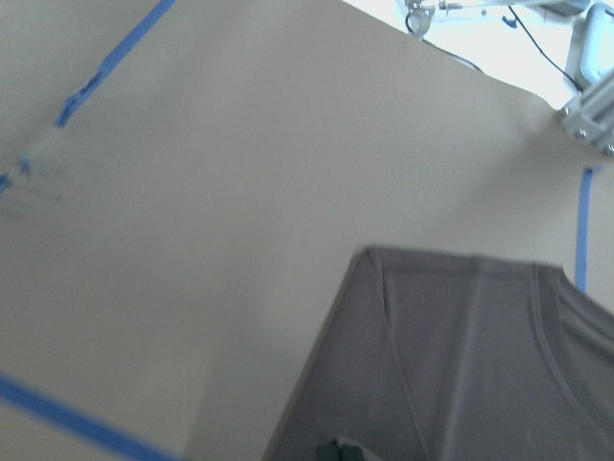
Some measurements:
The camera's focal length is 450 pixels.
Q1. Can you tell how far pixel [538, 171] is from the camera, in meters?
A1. Around 0.397 meters.

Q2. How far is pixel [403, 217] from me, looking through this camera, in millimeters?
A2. Around 336 millimeters.

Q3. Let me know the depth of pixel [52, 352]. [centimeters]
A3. Around 23.6 centimeters.

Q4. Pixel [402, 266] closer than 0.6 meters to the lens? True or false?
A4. True.

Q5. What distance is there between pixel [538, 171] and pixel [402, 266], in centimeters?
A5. Around 17.8 centimeters.

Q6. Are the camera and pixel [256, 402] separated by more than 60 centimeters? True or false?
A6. False.

